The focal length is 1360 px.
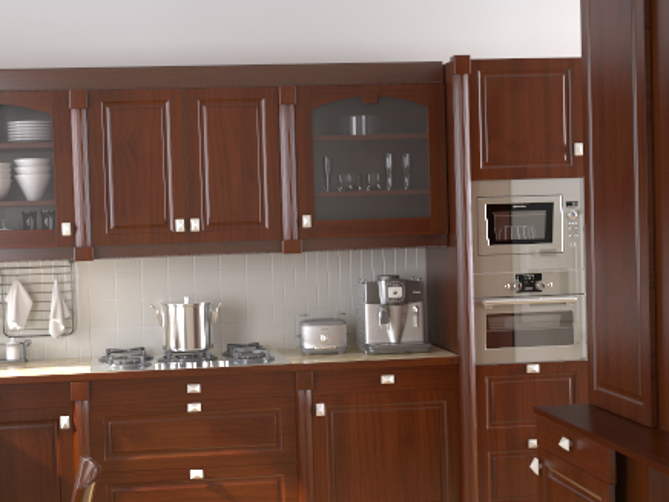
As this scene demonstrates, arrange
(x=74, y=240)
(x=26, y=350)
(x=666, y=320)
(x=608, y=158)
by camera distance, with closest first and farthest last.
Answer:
(x=666, y=320) → (x=608, y=158) → (x=74, y=240) → (x=26, y=350)

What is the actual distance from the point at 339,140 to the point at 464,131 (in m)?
0.52

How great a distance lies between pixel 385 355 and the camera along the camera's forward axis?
5678 millimetres

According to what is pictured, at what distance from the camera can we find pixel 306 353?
18.9 ft

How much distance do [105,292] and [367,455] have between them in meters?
1.37

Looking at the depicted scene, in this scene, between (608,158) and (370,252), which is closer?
(608,158)

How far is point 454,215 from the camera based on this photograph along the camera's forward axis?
5628 millimetres

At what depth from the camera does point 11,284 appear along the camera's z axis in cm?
585

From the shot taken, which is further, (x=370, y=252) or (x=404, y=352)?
(x=370, y=252)

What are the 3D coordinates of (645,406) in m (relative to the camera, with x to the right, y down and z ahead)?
(0.87, 0.43, 3.81)

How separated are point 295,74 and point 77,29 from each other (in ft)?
3.37

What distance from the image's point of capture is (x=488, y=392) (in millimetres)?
5653

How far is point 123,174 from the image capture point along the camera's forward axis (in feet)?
18.0

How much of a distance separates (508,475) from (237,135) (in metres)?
1.80

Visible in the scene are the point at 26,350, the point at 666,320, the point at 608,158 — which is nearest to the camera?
the point at 666,320

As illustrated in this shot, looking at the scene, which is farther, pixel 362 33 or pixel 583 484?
pixel 362 33

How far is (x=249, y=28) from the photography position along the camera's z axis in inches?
237

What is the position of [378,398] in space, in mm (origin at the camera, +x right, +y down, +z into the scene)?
(178, 605, 5566)

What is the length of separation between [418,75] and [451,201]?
545 mm

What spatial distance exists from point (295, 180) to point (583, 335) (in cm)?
137

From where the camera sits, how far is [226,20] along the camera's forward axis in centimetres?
600

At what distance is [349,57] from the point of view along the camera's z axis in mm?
6099

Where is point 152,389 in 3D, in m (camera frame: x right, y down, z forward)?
(-0.73, 0.55, 5.41)
